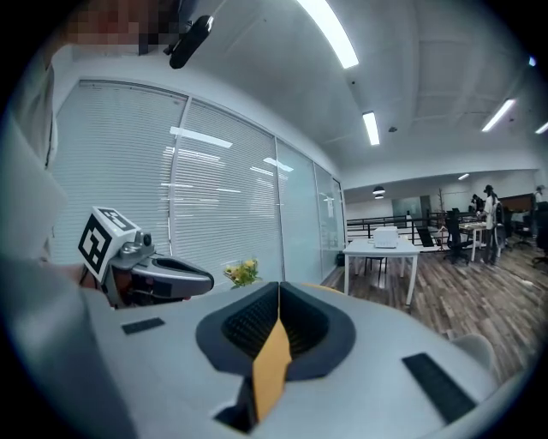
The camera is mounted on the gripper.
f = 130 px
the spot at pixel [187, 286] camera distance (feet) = 0.4
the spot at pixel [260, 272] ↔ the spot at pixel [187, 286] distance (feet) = 3.9
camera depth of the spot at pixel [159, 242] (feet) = 2.2
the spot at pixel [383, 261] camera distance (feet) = 8.7
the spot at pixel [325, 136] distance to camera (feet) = 10.4
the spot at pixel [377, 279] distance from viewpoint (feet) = 6.5
